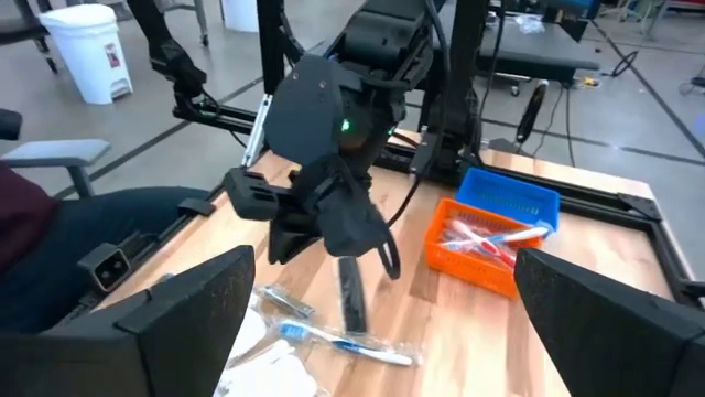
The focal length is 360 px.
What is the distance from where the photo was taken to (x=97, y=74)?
2528 mm

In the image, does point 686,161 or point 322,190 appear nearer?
point 322,190

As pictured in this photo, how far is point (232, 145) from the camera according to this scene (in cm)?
231.5

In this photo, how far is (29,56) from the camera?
3294 millimetres

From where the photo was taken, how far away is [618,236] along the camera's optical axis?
1.991 ft

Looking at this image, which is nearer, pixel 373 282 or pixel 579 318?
pixel 579 318

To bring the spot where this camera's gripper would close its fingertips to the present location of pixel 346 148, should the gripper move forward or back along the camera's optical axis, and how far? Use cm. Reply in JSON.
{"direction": "forward", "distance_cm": 17.8}

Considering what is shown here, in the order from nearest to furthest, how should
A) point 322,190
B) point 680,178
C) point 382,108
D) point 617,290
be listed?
point 617,290 < point 382,108 < point 322,190 < point 680,178

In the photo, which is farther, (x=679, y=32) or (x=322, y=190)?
(x=679, y=32)

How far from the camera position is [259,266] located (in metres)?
0.516

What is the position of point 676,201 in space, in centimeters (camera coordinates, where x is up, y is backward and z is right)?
(-1.1, -217.3, 198.3)

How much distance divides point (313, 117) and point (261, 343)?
11.37 inches

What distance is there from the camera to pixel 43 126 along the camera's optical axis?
2368 millimetres

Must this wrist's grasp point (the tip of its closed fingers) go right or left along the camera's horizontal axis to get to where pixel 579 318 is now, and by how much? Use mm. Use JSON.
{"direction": "right", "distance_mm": 41}

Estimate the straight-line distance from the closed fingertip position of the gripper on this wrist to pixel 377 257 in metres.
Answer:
0.438

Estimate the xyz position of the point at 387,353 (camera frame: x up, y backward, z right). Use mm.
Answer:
(-181, -422, 41)

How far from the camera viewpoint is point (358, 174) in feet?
1.092

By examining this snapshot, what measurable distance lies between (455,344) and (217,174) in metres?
1.880

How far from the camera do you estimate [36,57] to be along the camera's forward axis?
10.761ft

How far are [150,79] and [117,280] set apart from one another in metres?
3.187

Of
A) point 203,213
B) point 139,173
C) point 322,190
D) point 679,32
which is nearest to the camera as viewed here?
point 322,190

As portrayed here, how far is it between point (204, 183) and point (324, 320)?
1740 mm

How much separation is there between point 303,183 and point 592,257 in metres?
0.496

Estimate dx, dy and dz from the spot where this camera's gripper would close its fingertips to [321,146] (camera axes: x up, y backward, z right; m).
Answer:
(0.055, -0.134, -0.032)

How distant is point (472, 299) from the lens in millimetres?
491

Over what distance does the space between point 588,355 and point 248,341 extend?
1.282ft

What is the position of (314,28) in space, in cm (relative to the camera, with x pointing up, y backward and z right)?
(193.1, -403.2, -42.9)
